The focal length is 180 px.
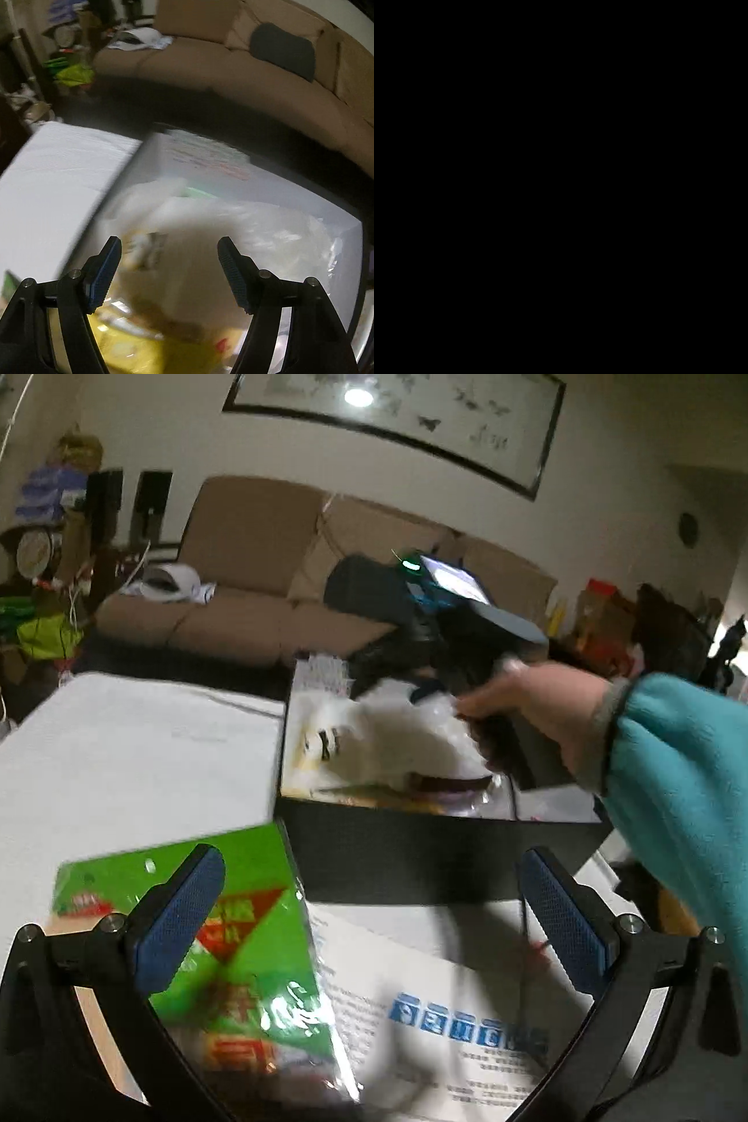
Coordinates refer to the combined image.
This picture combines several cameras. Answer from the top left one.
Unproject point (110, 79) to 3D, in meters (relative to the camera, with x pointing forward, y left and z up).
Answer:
(0.710, 0.366, 0.546)

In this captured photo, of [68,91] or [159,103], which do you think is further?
[68,91]

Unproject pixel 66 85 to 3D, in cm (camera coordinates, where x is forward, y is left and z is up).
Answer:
(84.2, 79.5, 70.6)

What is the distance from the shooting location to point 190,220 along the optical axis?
17.5cm

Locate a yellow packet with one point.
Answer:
(138,347)

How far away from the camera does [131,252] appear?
0.183m

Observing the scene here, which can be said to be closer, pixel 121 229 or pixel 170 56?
pixel 121 229

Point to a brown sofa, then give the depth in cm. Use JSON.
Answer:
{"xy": [230, 66], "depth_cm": 61.4}

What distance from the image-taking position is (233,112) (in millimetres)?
671

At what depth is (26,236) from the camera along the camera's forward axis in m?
0.210

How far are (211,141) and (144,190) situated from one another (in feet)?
0.290

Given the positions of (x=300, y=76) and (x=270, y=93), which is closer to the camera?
(x=270, y=93)

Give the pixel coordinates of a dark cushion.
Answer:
(283,51)

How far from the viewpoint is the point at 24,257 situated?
0.192 meters

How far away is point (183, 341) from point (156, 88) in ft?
2.727

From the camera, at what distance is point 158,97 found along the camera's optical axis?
731mm

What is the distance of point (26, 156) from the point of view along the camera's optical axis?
0.295 m

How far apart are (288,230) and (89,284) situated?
0.181 meters

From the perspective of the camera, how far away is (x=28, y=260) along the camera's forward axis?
0.191 m

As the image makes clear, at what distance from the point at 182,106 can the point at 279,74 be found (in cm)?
50.4
